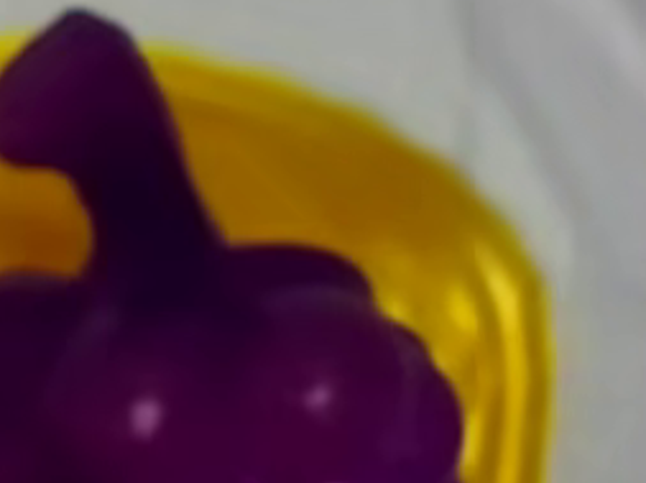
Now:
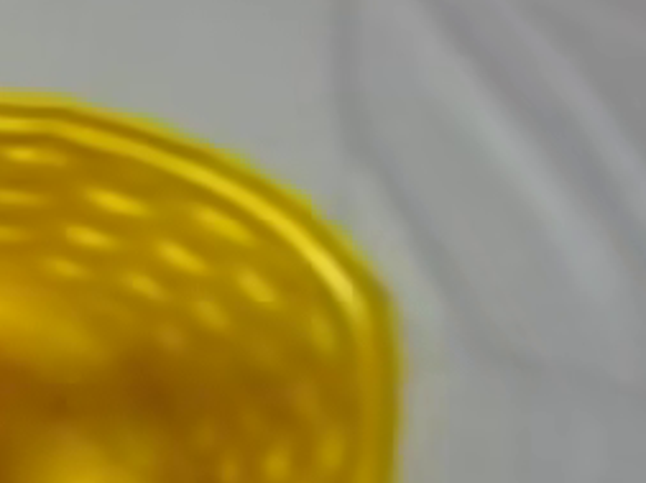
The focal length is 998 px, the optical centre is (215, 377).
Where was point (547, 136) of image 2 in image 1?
out of view
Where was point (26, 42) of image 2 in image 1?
out of view
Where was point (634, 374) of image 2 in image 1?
out of view
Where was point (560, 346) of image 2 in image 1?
out of view
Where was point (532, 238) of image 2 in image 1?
out of view
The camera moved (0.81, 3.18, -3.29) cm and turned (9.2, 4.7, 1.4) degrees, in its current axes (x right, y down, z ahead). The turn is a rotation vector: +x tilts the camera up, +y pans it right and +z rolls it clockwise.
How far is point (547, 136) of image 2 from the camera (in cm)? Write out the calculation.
Same point in image 1: out of view, so can't triangulate
Depth by eye ≈ 40.6 cm
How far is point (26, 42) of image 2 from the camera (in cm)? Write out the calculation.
Same point in image 1: out of view, so can't triangulate
Depth by eye ≈ 33.9 cm
